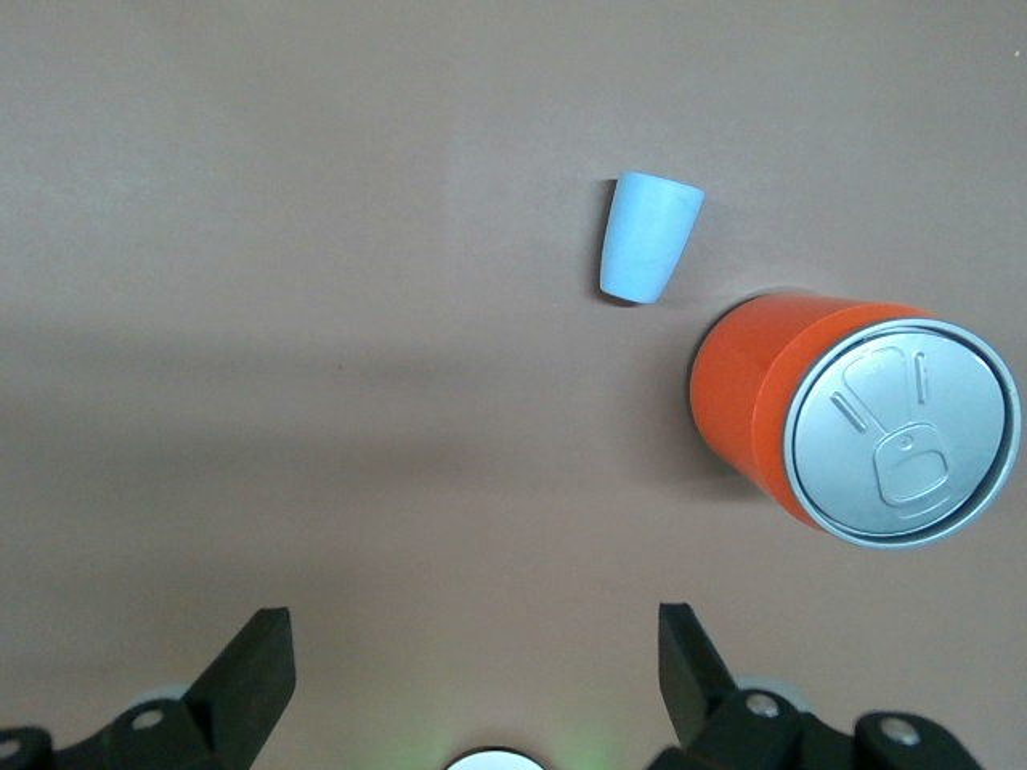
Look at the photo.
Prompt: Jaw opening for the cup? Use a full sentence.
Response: From the image, the width of the cup is estimated at 0.071 m.

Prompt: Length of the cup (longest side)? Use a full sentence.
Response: Judging from the image, the cup is about 0.109 m long.

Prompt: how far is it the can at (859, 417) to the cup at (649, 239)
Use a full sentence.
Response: The segment joining the can and the cup has a length of 0.225 m.

